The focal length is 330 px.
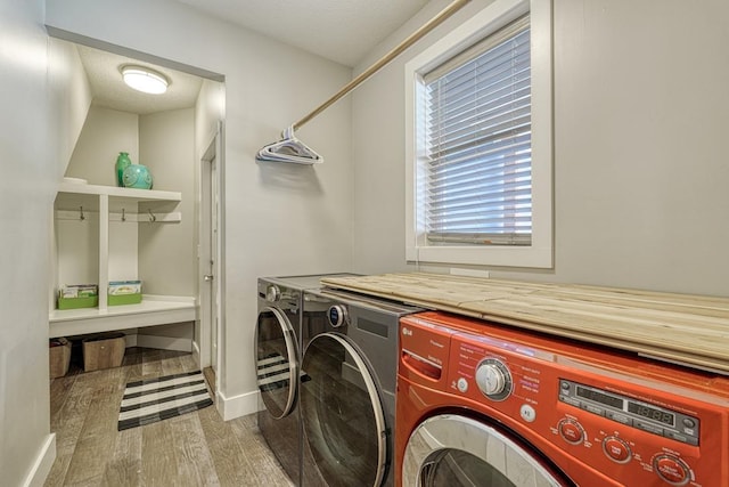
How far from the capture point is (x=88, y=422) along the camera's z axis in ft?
6.91

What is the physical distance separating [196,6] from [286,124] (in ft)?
2.71

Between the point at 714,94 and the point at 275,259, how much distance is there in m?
2.20

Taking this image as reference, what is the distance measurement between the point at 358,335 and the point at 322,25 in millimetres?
2041

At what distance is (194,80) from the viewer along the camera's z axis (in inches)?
118

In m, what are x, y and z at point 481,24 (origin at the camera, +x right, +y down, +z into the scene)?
(0.58, -1.09, 1.62)

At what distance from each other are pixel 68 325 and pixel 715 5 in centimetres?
420

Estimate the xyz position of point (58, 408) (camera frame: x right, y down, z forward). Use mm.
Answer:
(-2137, 1154, 2281)

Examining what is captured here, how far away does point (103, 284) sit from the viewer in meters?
3.11

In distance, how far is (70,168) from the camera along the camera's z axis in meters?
3.35

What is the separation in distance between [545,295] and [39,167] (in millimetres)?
2263

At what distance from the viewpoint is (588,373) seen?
1.81 ft

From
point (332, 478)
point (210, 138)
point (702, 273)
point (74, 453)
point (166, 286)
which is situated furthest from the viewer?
point (166, 286)

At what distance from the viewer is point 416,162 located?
203 centimetres

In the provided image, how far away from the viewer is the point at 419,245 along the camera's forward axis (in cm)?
202

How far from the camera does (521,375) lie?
0.63 meters

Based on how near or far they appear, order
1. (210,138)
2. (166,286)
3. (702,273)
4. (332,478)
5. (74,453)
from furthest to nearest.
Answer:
(166,286), (210,138), (74,453), (332,478), (702,273)

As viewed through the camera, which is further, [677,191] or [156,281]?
[156,281]

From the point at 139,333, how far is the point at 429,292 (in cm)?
379

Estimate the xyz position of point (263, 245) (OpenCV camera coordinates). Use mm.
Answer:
(-693, 16, 2244)

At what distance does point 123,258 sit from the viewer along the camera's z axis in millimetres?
3605

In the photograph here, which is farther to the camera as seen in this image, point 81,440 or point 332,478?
point 81,440

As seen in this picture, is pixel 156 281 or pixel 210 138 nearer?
pixel 210 138
